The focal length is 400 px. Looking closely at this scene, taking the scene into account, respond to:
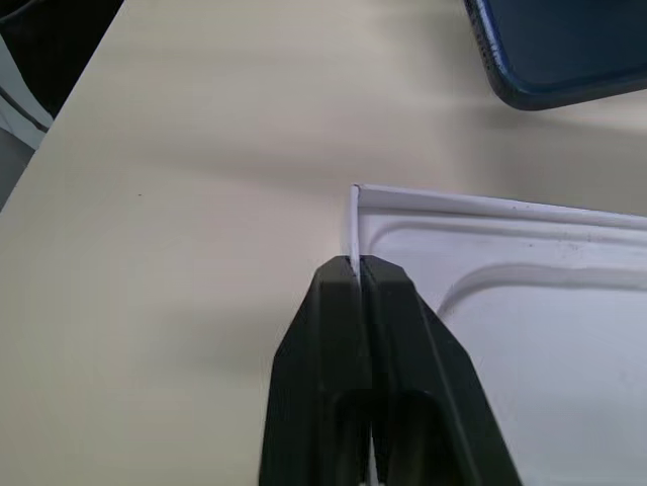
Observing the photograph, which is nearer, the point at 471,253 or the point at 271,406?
the point at 271,406

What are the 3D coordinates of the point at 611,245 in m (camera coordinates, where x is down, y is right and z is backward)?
(0.001, 0.089, -0.120)

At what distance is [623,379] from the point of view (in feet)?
0.33

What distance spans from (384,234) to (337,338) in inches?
1.99

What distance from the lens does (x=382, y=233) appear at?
111 millimetres

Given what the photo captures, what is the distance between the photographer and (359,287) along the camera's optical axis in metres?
0.08

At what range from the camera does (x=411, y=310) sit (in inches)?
2.73

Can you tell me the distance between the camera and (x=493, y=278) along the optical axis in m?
0.11

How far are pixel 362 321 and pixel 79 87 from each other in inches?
6.51

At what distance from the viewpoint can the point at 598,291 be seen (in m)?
0.11

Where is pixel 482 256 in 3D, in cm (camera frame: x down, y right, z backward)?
(0.4, 4.6, -11.2)

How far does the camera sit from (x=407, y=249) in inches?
4.32

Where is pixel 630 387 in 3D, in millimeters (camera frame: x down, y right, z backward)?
(37, 80, -100)

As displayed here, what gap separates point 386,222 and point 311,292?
44mm

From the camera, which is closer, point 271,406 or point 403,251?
point 271,406

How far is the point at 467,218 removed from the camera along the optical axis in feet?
0.38

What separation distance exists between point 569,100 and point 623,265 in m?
0.05

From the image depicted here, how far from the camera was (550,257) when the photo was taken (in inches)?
4.53

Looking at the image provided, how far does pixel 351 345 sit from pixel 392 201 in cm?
5.6
